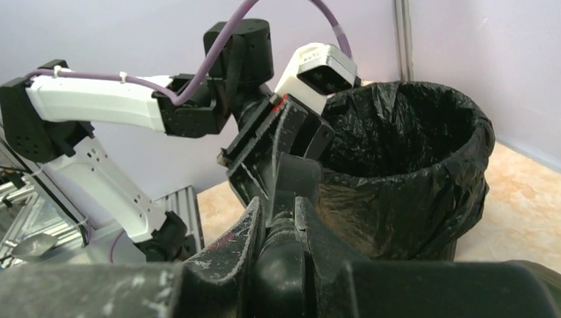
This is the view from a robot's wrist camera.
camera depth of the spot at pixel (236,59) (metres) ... 0.334
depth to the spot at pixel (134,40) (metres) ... 0.722
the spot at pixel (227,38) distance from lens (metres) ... 0.326
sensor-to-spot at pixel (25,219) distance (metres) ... 1.068
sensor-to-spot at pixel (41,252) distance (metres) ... 0.867
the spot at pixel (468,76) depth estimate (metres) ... 0.757
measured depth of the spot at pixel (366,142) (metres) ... 0.521
